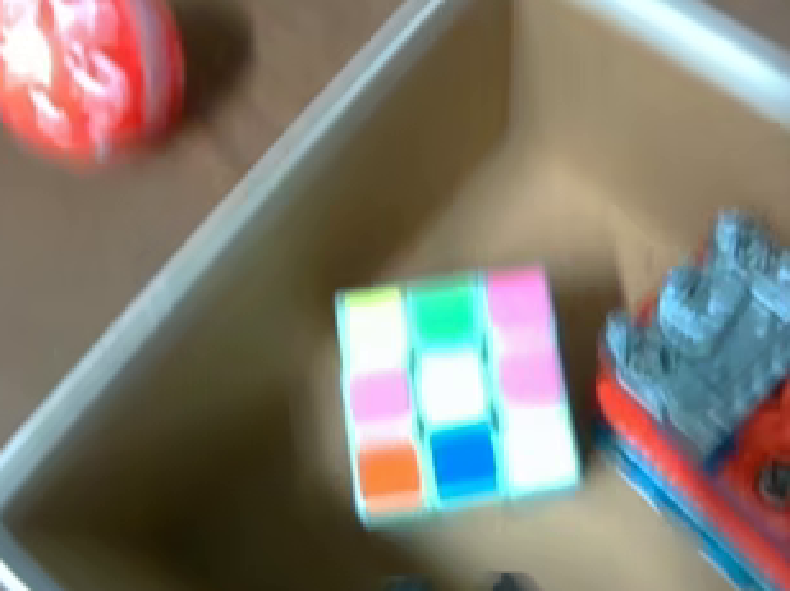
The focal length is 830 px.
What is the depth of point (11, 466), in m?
0.171
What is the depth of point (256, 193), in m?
0.185
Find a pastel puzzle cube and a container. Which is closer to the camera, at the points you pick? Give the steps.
Pastel puzzle cube: pixel (448, 341), depth ≈ 21.1 cm
Container: pixel (558, 111), depth ≈ 25.3 cm
Comparison: 21.1 < 25.3
Closer: pastel puzzle cube
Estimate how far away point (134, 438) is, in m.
0.203
